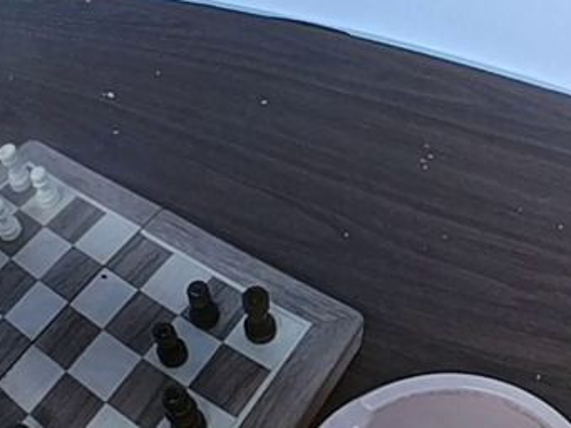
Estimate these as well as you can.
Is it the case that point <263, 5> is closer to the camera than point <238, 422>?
no
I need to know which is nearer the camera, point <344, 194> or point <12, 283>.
point <12, 283>
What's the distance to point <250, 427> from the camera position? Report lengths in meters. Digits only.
0.256
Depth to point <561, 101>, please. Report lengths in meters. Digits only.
0.466
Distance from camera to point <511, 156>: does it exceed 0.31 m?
yes
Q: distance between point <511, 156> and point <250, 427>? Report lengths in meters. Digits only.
0.288
